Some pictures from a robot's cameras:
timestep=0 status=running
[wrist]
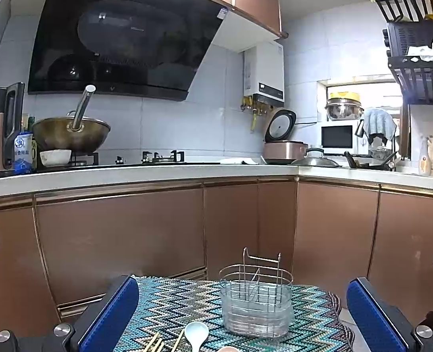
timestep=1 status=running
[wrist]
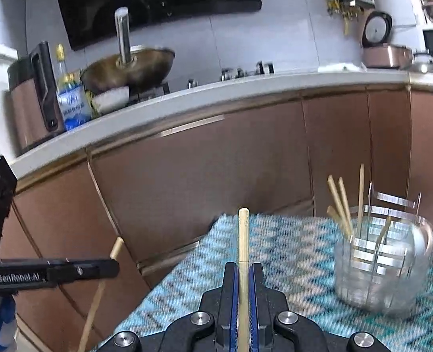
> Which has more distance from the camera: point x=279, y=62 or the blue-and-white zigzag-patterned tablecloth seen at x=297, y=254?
Point x=279, y=62
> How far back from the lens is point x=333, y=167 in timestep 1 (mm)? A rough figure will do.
729 mm
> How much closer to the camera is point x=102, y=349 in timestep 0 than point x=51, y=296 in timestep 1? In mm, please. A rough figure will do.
476 mm
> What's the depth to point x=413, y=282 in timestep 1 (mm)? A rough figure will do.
213 mm
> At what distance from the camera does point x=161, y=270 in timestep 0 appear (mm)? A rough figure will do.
770 mm
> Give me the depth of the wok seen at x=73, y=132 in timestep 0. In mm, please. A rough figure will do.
707 mm
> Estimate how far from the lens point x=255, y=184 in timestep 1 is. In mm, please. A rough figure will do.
659 mm
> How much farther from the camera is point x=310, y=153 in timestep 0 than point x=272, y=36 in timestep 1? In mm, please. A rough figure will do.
218 mm
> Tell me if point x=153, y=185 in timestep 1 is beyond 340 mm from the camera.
Yes
